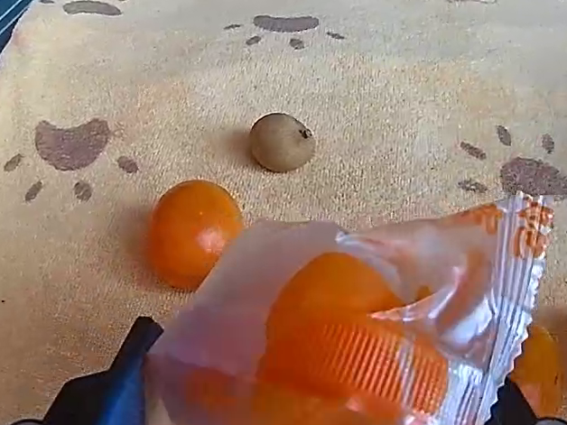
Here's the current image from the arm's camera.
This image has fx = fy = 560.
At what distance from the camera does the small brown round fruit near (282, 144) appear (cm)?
Around 24.4 cm.
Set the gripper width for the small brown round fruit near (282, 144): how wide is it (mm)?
Around 29 mm.
